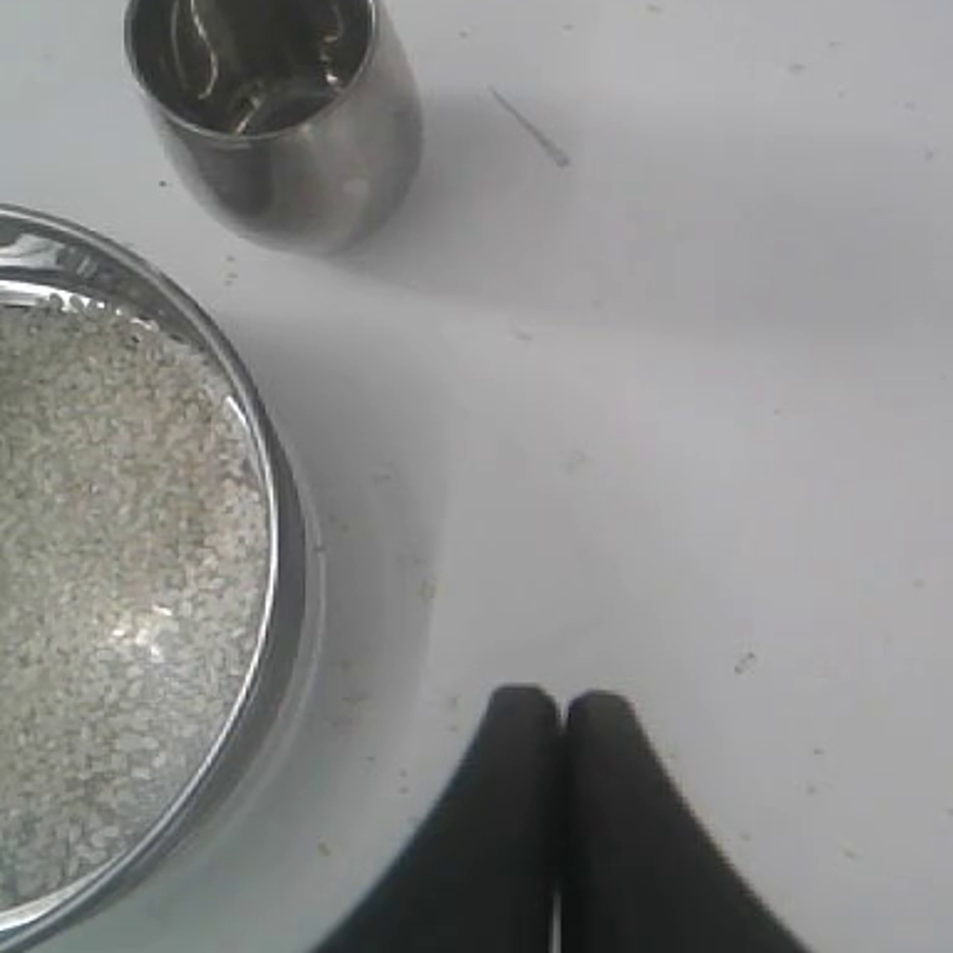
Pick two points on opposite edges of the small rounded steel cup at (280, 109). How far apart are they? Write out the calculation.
Actual size ≈ 8.7 cm
Edge pixels: (145, 109), (420, 109)
Size in pixels = 420 - 145 = 275 px
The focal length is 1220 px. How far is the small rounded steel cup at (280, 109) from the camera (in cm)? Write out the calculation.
Depth = focal length · actual size / size in pixels = 1220 · 8.7 / 275 = 38.6 cm
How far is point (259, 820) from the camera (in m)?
0.37
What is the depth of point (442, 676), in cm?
37.5
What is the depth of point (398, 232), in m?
0.42
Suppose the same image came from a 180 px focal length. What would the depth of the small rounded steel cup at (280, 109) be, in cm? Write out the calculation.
Depth = focal length · actual size / size in pixels = 180 · 8.7 / 275 = 5.7 cm
